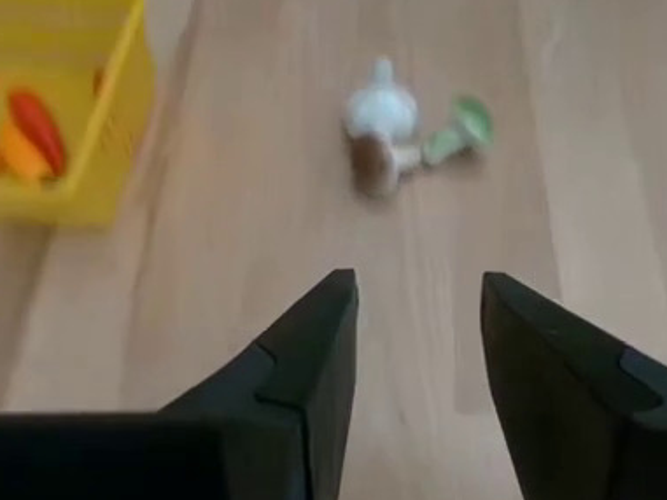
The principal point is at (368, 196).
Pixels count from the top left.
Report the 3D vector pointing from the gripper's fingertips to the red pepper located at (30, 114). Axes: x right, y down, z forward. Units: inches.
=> (-7.1, -2.4, 6.8)
